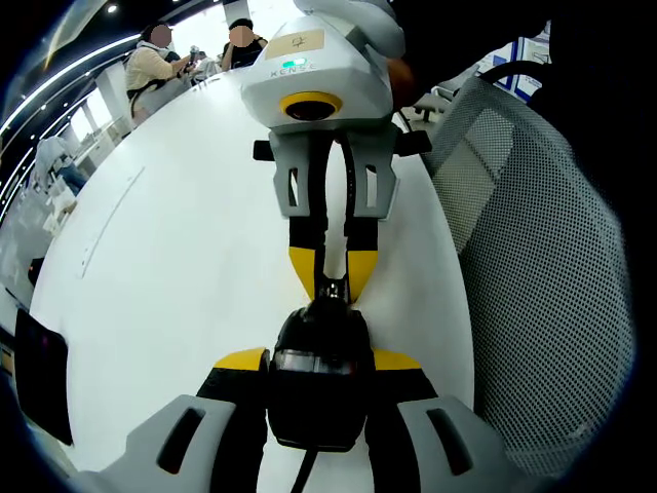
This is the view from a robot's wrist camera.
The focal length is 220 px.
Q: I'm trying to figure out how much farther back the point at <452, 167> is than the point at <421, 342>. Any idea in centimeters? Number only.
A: 9.4
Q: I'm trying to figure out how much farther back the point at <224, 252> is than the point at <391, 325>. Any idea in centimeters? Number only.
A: 4.8
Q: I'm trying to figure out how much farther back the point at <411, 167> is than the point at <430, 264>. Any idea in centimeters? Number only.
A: 7.8
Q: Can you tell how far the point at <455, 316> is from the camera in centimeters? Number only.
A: 15.9
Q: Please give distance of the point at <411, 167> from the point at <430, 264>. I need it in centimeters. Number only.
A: 14.9
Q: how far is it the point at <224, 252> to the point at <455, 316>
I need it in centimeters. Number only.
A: 23.1
